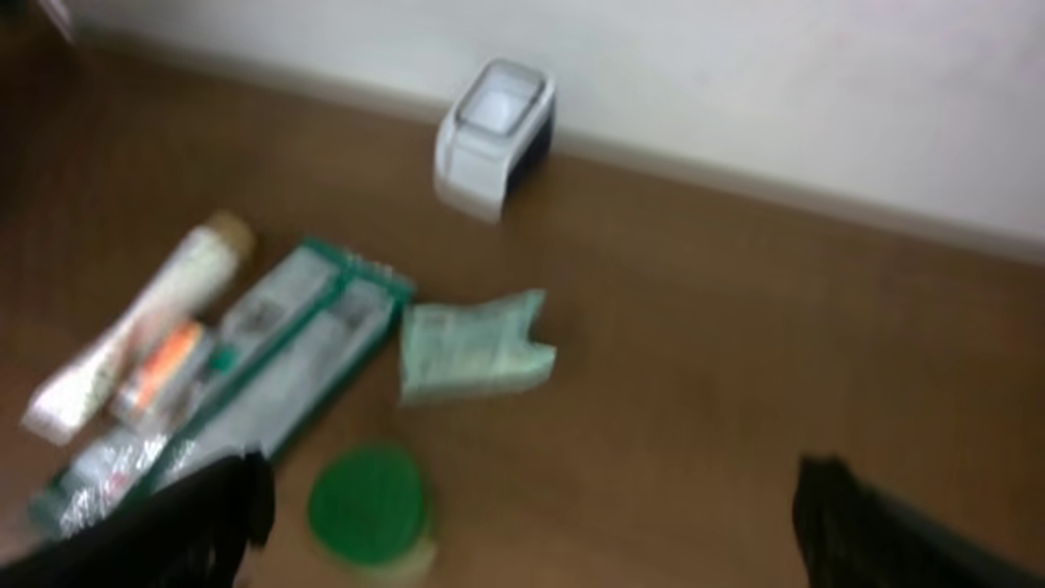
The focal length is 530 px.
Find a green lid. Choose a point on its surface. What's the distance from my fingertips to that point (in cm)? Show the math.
Where the fingertips would meet: pixel (516, 486), depth ≈ 9.5 cm
Green lid: pixel (368, 515), depth ≈ 29.6 cm
Forward = object depth - fingertip depth = 29.6 - 9.5 = 20.1 cm
Right of the fingertips ≈ -8.4 cm
Down from the fingertips ≈ 9.0 cm
Distance = √(forward² + right² + down²) = √(20.1² + (-8.4)² + 9.0²) = 23.6 cm
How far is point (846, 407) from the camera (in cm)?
41.1
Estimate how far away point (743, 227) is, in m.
0.530
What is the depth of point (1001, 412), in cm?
40.4
